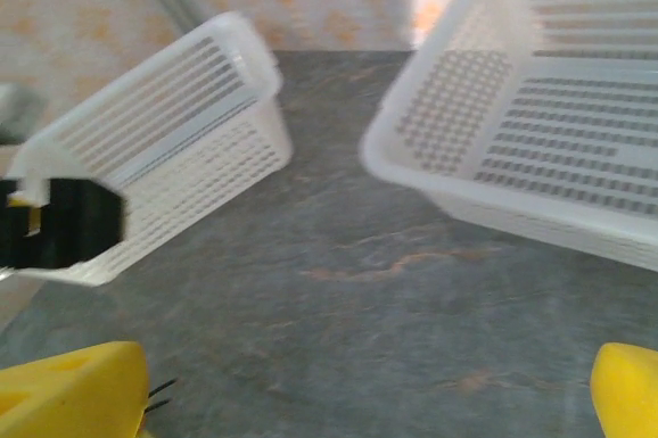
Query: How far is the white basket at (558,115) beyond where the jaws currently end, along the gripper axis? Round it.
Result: Roughly 32 centimetres ahead of the tips.
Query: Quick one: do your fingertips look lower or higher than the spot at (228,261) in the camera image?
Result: The fingertips are lower in the camera image.
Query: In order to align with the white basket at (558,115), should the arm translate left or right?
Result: I'd say right.
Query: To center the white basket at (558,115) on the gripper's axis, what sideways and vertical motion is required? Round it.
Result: Move 17 centimetres to the right and 4 centimetres down.
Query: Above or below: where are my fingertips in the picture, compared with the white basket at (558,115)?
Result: In the picture, the fingertips are below the white basket at (558,115).
